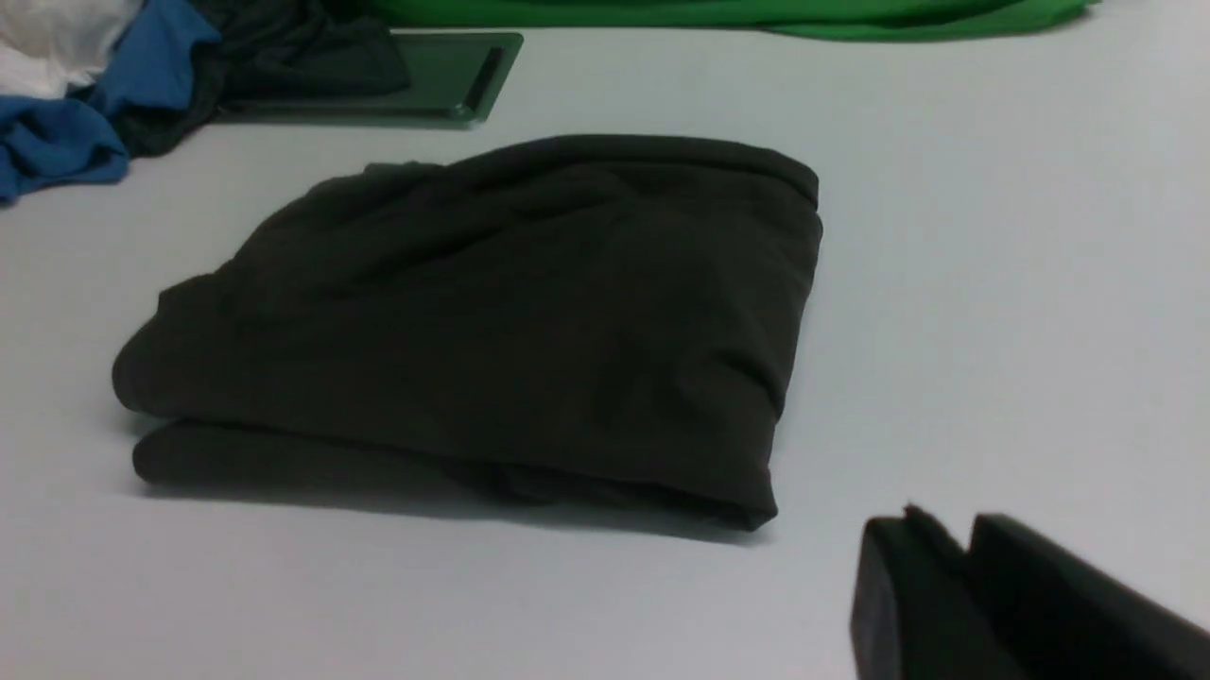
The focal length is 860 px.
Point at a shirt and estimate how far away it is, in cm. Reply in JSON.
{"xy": [510, 322], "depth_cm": 39.4}
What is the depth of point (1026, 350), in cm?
40.4
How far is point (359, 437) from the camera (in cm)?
37.1
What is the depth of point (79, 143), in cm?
57.3
